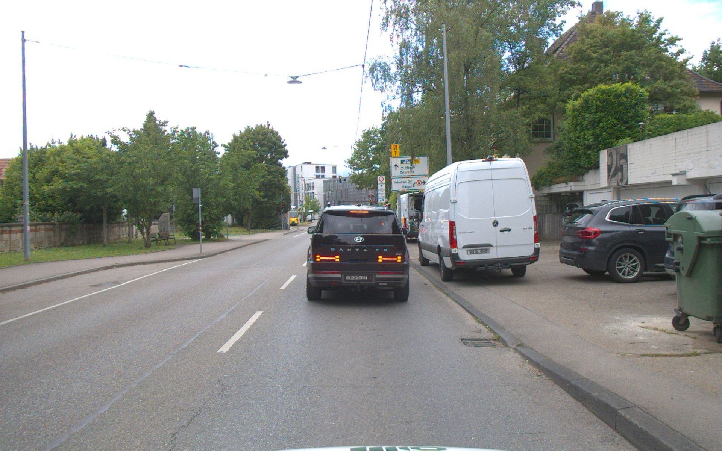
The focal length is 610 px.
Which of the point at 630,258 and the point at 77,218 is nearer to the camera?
the point at 630,258

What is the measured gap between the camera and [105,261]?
23771mm

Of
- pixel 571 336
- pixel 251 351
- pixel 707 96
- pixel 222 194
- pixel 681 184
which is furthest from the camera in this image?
pixel 222 194

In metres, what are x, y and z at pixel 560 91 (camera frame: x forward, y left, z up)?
(31.89, -10.18, 6.53)

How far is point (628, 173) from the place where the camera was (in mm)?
20515

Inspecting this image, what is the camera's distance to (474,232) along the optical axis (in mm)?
12923

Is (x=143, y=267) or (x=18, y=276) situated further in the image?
(x=143, y=267)

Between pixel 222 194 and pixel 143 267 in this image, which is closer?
pixel 143 267

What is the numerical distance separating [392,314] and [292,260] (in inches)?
474

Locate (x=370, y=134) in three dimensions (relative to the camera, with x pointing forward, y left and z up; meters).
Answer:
(72.04, -0.48, 9.87)

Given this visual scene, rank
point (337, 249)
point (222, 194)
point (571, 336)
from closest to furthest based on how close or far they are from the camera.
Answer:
point (571, 336)
point (337, 249)
point (222, 194)

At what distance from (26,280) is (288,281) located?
808 cm

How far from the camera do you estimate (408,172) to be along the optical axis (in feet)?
105

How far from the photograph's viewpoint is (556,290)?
38.5ft

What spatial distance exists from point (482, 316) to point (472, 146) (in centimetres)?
1955

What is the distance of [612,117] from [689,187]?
5077mm

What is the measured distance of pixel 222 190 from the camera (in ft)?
135

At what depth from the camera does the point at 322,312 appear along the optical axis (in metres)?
9.85

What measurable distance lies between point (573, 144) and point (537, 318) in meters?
18.4

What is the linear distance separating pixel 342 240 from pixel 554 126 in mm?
22150

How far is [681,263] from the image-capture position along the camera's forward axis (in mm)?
7409

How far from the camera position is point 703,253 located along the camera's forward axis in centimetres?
693

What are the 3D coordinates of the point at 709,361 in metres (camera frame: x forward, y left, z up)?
(5.97, -3.36, -1.31)
